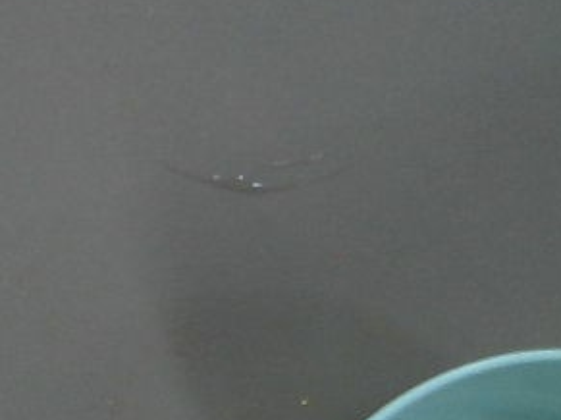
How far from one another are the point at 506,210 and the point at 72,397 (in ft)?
0.34

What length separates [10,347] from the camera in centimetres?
18.5

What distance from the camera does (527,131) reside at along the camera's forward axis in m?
0.21

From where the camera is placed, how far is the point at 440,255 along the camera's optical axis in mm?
205

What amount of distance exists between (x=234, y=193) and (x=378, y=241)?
0.111ft

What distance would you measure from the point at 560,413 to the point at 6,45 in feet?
0.45

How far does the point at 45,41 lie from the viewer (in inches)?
7.63

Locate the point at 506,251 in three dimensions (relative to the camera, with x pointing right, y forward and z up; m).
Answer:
(0.050, 0.209, -0.009)

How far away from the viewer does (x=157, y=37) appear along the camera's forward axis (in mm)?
199

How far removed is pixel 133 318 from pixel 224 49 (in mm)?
63

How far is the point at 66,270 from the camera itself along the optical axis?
18.9 cm

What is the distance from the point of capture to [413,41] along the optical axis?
0.689 ft

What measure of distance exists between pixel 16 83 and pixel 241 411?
3.42 inches

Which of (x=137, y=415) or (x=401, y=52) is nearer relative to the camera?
(x=137, y=415)

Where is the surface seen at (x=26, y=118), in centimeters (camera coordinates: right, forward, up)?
(-5.5, 19.1, 2.0)

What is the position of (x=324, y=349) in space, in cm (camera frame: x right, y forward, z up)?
(1.0, 19.8, -3.1)

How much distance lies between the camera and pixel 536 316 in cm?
20.8

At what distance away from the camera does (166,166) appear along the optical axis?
19.6 centimetres
